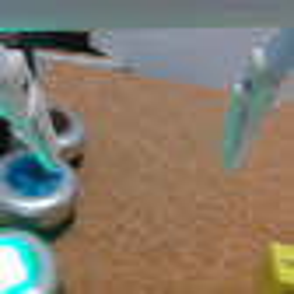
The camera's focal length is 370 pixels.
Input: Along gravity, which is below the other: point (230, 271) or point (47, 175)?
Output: point (230, 271)
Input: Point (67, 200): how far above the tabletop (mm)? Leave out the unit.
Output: 34
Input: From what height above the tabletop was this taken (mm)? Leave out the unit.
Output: 244
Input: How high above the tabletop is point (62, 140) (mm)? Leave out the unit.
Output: 38
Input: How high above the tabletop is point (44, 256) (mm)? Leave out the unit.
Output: 34
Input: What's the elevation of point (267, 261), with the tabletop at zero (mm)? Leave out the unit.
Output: 18
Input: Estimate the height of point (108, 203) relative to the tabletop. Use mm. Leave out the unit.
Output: 0
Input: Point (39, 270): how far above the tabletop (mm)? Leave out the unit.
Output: 36
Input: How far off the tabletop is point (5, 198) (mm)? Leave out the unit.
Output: 38
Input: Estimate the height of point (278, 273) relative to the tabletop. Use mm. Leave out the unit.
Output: 30
